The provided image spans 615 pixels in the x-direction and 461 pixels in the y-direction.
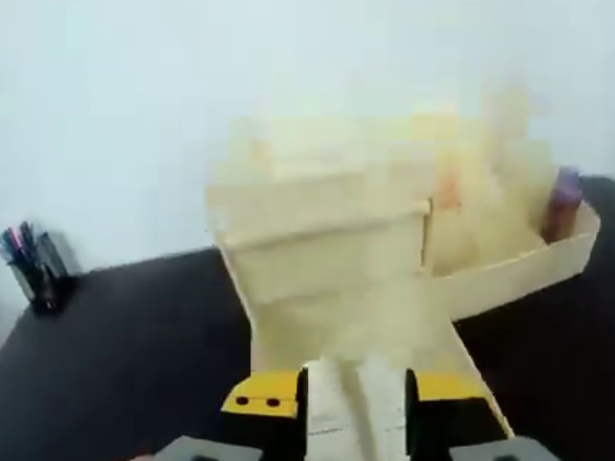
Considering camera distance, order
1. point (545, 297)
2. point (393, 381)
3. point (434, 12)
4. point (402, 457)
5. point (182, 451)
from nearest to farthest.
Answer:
point (182, 451), point (402, 457), point (393, 381), point (545, 297), point (434, 12)

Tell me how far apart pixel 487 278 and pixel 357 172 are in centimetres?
14.7

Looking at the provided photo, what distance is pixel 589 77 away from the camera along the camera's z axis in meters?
0.31

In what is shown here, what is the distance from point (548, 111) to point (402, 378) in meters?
0.47

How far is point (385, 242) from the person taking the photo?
7.50 inches

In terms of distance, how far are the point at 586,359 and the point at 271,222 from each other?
271mm

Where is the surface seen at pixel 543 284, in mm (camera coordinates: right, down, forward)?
(232, 54, 232)

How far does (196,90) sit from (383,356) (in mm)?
339

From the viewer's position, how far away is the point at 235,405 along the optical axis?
0.07 metres

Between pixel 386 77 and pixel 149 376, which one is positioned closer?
pixel 149 376

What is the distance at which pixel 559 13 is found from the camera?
0.26 m

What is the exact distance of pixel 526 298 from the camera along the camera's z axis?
23.3 centimetres

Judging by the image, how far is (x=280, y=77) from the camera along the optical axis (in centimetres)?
32.2

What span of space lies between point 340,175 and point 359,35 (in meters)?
0.24

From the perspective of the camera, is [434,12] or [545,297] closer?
[545,297]

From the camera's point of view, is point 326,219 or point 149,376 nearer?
point 326,219

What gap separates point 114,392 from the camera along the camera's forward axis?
8.49 inches

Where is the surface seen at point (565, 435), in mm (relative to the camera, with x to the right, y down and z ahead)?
(166, 141, 112)

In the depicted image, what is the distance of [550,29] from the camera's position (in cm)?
27.7

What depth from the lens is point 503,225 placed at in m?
0.26

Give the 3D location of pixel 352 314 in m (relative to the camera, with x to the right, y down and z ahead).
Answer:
(0.032, 0.062, 0.217)

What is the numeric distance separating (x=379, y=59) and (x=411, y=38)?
0.05 meters

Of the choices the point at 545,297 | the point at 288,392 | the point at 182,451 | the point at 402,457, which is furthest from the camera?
the point at 545,297
